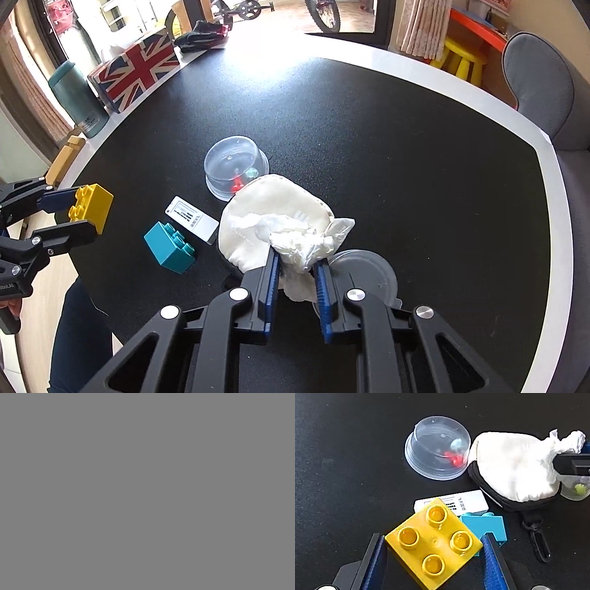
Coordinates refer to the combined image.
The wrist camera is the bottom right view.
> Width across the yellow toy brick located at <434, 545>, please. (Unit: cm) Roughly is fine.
Somewhere near 3 centimetres.
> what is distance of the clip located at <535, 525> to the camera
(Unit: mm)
The clip located at <535, 525> sits about 209 millimetres away.
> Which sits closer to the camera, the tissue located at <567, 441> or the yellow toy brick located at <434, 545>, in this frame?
Closer: the yellow toy brick
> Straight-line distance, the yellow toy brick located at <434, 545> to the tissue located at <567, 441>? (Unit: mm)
Around 168 millimetres.
